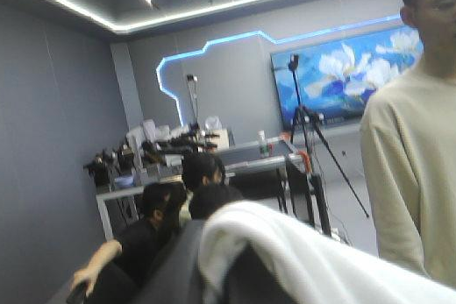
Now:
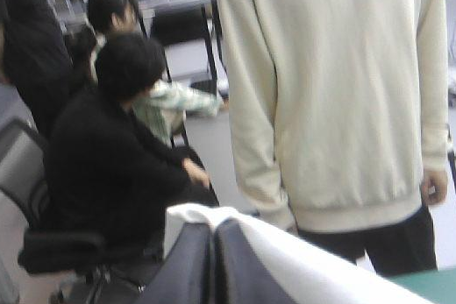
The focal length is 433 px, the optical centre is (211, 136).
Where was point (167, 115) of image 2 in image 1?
hidden
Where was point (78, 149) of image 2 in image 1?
hidden
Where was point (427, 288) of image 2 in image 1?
out of view
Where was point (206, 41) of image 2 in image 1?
[280, 199]
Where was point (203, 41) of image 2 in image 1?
[277, 199]
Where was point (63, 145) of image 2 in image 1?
hidden
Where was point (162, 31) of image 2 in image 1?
[240, 187]
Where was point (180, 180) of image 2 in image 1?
out of view
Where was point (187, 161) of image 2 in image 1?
out of view
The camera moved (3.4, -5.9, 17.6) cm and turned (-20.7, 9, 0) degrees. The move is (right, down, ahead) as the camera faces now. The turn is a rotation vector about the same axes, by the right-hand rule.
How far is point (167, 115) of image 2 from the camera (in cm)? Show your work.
Match in image 1: hidden, so can't triangulate
Depth by eye ~ 160.3 cm
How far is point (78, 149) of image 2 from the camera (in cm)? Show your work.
Match in image 1: hidden, so can't triangulate
Depth by eye ~ 136.1 cm
